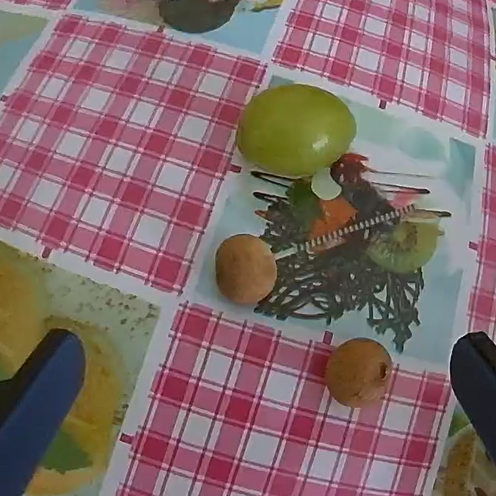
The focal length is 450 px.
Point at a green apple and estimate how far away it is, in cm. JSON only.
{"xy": [296, 129], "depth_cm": 17.6}
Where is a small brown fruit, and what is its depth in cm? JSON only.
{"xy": [358, 373], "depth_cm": 15.2}
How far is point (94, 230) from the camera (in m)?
0.183
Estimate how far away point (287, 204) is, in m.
0.198
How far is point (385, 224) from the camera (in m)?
0.198
